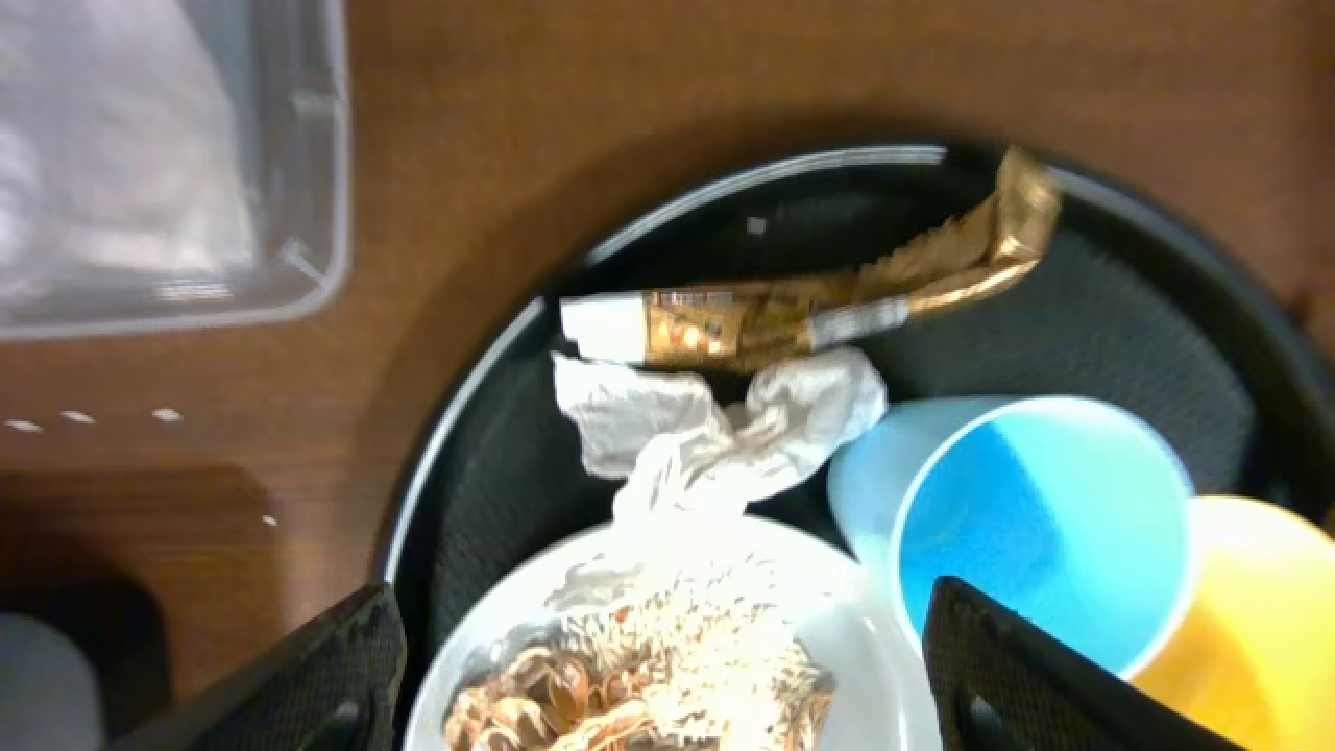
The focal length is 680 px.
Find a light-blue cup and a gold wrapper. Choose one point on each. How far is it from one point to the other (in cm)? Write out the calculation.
Light-blue cup: pixel (1012, 493), depth ~ 22.2 cm
Gold wrapper: pixel (747, 324), depth ~ 20.4 cm
Offset in the image plane ~ 10.4 cm
Depth offset = 22.2 - 20.4 = 1.8 cm
Straight-line distance = sqrt(offset in the image plane**2 + depth offset**2) = sqrt(10.4**2 + 1.8**2) = 10.6 cm
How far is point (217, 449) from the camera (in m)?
0.232
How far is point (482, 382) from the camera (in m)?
0.219
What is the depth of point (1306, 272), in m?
0.256
